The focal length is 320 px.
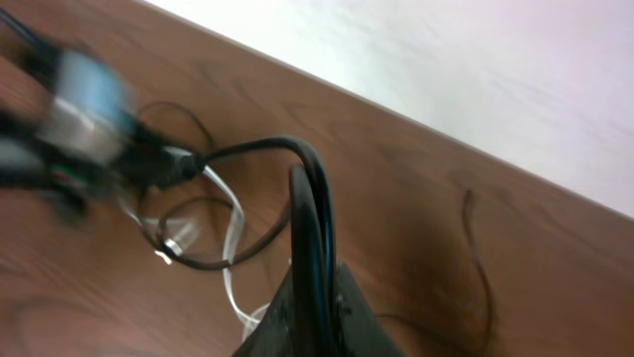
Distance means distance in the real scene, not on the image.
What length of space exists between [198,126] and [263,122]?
11.3cm

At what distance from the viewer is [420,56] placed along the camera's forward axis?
0.543 metres

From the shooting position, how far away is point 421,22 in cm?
50.0

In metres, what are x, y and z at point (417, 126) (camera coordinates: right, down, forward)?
(0.211, -0.103, 0.653)

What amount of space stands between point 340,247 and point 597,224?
50.1 cm

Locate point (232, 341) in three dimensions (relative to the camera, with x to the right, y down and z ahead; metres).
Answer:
(-0.102, 0.205, 0.399)

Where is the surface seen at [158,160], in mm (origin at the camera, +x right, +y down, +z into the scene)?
(-125, -14, 258)

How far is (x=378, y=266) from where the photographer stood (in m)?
0.482

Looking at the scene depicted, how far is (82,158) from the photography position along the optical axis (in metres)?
0.220

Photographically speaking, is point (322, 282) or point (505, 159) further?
point (505, 159)

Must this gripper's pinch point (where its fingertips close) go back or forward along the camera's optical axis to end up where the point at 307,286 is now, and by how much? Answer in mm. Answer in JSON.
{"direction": "back", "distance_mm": 21}

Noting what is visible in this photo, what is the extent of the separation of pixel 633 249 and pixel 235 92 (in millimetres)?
786

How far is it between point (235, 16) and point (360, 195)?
0.435 metres

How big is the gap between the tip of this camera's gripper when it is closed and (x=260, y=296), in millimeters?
367

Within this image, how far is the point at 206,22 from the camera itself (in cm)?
68.4

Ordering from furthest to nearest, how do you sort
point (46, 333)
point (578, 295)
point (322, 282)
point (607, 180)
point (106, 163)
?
point (607, 180), point (578, 295), point (46, 333), point (106, 163), point (322, 282)

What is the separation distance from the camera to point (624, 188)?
574 mm

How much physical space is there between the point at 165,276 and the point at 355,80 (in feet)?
1.565

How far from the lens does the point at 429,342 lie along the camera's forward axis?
435mm

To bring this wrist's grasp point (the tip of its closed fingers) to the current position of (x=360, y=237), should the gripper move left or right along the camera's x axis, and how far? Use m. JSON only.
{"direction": "right", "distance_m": 0.072}

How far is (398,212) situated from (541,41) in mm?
323

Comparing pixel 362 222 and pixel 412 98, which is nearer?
pixel 362 222

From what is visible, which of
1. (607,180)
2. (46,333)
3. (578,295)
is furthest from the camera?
(607,180)

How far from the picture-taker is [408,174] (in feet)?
1.913

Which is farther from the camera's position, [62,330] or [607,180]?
[607,180]

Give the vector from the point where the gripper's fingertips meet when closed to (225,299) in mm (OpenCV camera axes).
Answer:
(-117, 127, 328)

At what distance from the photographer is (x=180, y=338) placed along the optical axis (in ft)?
1.283
